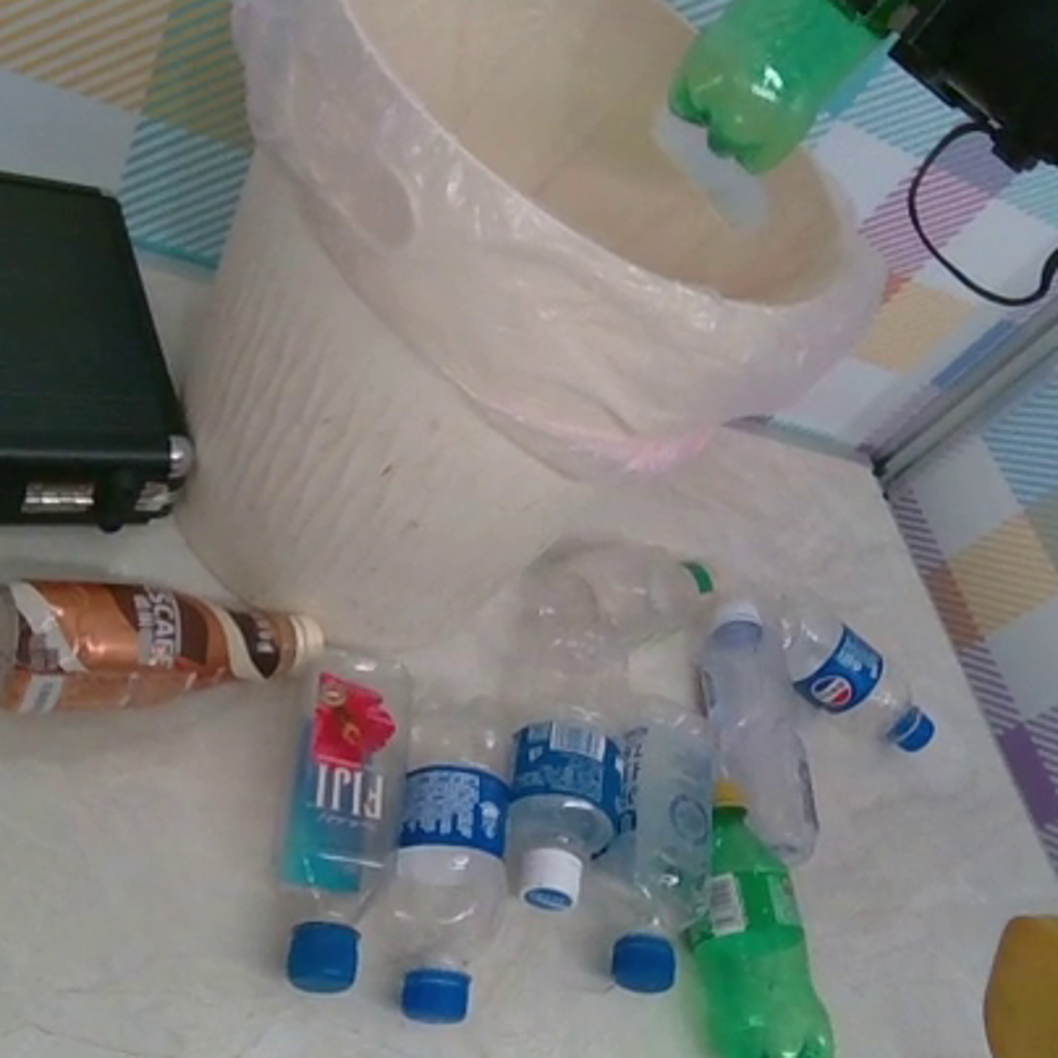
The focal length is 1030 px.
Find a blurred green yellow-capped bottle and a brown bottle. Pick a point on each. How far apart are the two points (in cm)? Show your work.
Blurred green yellow-capped bottle: at (768, 61), depth ≈ 39.6 cm
Brown bottle: at (140, 642), depth ≈ 46.1 cm
Gap across the image ≈ 34.9 cm
Depth gap = 46.1 − 39.6 = 6.5 cm
Distance = √(gap across the image² + depth gap²) = √(34.9² + 6.5²) = 35.5 cm
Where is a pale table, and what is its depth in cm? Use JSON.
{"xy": [35, 847], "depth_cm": 44.6}
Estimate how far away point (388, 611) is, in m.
0.55
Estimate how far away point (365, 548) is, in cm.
50.1
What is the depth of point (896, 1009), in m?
0.64
